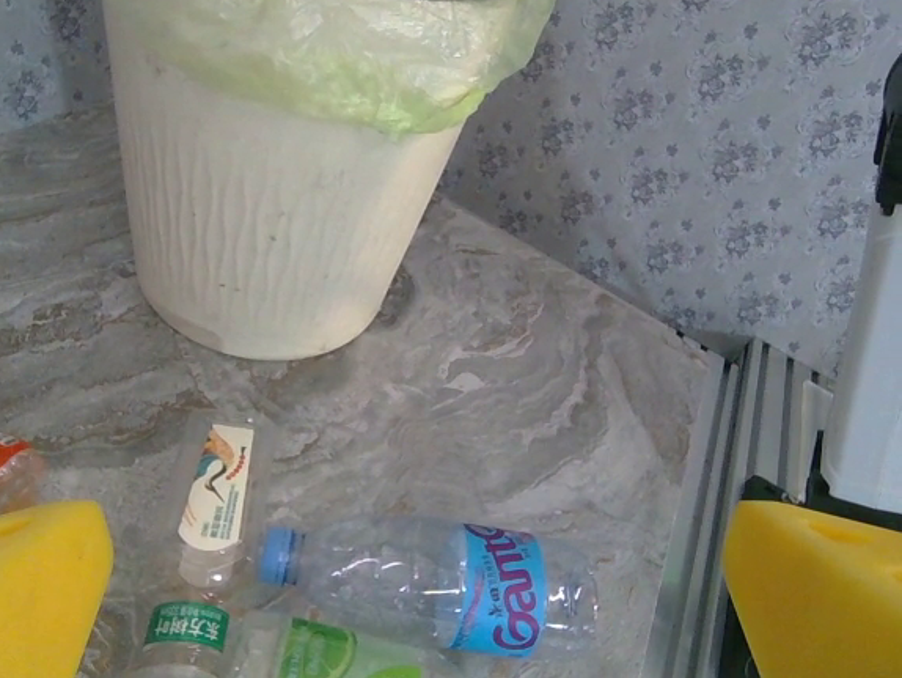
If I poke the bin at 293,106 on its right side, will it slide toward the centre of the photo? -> no
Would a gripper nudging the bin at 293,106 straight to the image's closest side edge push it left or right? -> left
